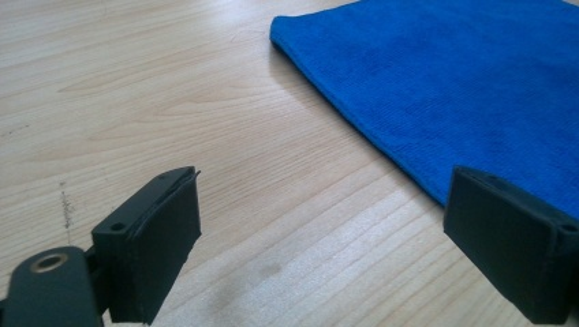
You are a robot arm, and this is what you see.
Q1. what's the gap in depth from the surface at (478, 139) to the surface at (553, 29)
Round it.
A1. About 9cm

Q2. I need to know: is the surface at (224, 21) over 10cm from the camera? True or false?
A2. True

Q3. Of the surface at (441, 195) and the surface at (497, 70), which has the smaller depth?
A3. The surface at (441, 195)

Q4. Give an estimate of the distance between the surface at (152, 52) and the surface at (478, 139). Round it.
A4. About 24cm

